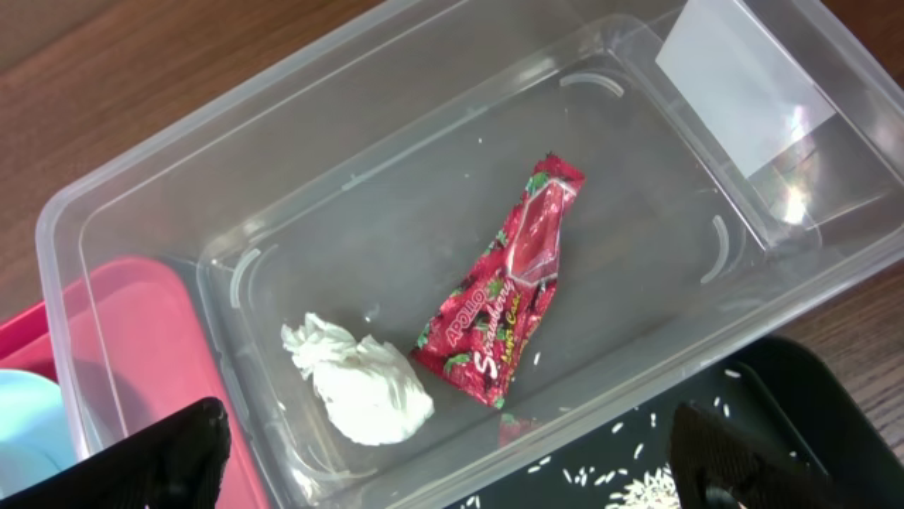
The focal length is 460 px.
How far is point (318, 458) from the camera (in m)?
0.250
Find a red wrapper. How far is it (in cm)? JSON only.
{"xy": [472, 341], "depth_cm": 24.2}
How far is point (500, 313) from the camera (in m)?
0.243
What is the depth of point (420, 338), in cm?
24.9
